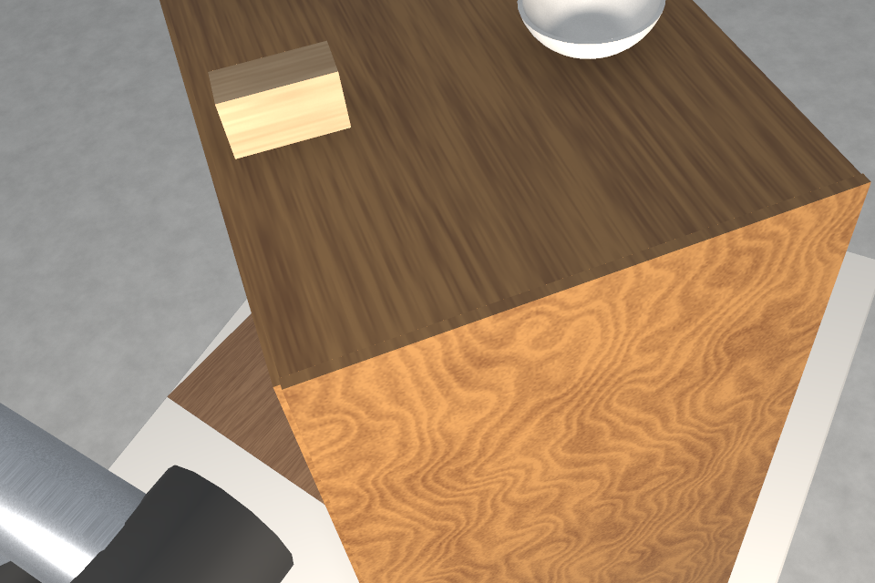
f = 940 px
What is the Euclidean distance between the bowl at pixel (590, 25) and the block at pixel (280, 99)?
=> 19.6 cm
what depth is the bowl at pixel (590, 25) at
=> 56.7 cm
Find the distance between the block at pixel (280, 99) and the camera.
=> 50.9 cm
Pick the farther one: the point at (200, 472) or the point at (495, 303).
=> the point at (200, 472)
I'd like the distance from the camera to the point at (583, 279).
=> 45.0 cm
